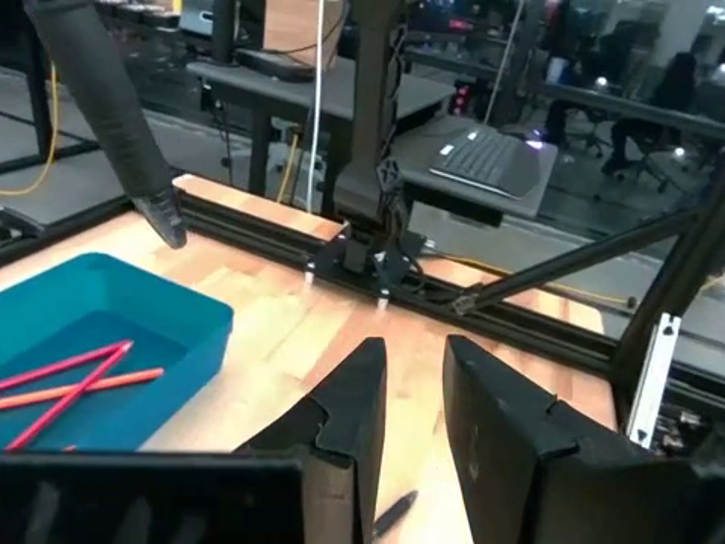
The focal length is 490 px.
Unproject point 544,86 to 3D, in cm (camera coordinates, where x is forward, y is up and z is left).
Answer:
(319.4, 121.7, -119.6)

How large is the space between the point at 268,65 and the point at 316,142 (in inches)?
9.99

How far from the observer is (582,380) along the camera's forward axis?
593mm

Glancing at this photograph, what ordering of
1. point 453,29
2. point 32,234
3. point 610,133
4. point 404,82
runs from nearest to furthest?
point 32,234 < point 453,29 < point 404,82 < point 610,133

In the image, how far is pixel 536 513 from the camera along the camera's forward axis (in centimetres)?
6.2

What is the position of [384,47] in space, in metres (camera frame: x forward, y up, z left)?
(0.477, 0.219, -0.021)

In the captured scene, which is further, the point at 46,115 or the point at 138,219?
the point at 46,115

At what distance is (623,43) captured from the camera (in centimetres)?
298.4

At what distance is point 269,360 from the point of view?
20.71 inches

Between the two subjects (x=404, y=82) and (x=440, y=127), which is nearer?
(x=440, y=127)

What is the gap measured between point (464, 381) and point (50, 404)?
0.45 m

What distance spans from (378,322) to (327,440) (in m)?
0.56

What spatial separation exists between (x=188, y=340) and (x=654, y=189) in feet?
11.61

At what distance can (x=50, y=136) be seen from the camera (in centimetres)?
277.7

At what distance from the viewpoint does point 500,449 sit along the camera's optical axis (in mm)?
74

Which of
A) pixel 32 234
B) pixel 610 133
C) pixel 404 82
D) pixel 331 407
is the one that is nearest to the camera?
pixel 331 407

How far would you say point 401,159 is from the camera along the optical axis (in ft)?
3.12

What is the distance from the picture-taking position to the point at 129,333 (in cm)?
51.5

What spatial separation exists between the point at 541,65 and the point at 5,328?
3376mm

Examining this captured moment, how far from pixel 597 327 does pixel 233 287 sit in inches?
20.22

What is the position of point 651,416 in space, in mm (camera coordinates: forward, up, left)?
(515, -155, -310)

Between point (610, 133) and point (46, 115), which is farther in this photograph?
point (610, 133)

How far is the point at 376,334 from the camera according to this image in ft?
1.97
